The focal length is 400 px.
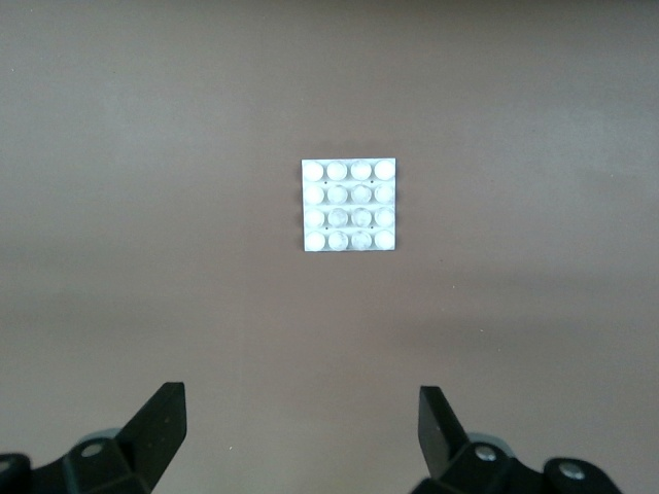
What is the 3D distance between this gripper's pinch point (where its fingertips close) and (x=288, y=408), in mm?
488

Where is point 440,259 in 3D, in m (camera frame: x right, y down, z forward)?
(0.155, 0.016, 0.571)

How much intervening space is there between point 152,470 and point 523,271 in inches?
22.04

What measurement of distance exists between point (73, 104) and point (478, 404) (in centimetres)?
72.9

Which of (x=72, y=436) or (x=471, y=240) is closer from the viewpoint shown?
(x=471, y=240)

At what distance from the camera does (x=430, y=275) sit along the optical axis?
575 millimetres

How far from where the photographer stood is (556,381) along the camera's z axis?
0.599 metres

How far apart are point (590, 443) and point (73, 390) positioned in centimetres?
80.7

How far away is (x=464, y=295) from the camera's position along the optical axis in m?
0.579

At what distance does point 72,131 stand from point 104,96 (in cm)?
6.7

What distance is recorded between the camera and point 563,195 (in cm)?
55.4

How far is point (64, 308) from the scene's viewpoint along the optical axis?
58.9cm

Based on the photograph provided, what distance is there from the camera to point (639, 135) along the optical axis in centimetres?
53.9

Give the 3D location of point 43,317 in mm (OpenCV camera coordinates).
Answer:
(-433, 103, 592)

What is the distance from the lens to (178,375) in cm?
60.5

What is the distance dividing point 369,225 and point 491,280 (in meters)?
0.196

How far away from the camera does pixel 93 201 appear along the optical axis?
56.3 centimetres

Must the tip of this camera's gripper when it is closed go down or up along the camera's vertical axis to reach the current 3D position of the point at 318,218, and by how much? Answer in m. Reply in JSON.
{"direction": "up", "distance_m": 0.102}

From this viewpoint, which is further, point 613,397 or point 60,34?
point 613,397

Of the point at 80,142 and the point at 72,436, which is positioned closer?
the point at 80,142

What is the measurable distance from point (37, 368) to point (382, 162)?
0.605 metres

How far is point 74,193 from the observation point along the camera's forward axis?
0.562 m

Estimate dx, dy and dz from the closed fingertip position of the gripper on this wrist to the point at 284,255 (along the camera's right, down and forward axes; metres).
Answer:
(-0.057, -0.050, 0.410)

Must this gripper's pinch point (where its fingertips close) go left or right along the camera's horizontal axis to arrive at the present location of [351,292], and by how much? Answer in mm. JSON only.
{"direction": "right", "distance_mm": 39}

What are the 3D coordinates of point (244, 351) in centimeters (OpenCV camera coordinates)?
(-13.2, 15.5, 59.8)
